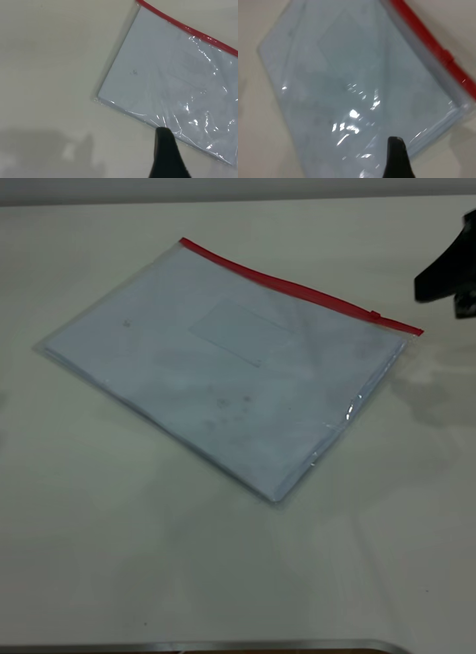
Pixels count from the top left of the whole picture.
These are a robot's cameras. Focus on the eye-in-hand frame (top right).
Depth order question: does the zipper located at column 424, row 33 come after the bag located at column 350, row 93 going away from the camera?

No

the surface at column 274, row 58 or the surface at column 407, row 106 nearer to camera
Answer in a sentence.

The surface at column 407, row 106 is the nearer one.

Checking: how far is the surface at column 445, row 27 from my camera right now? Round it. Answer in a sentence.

I'd say 22 cm.

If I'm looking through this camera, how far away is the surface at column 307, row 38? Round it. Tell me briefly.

Depth: 33 cm.

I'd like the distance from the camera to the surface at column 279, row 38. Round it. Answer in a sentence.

I'd say 37 cm.

